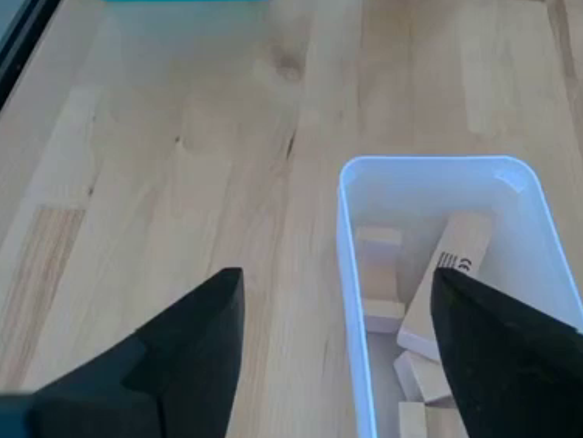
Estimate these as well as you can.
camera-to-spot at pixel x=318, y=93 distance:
17.0 in
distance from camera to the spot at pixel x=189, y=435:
2.7 in
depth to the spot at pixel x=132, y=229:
13.9 in
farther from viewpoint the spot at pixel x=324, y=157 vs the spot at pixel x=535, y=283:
The spot at pixel x=324, y=157
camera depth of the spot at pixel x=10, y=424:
1.3 in
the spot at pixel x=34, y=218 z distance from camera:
13.9 in
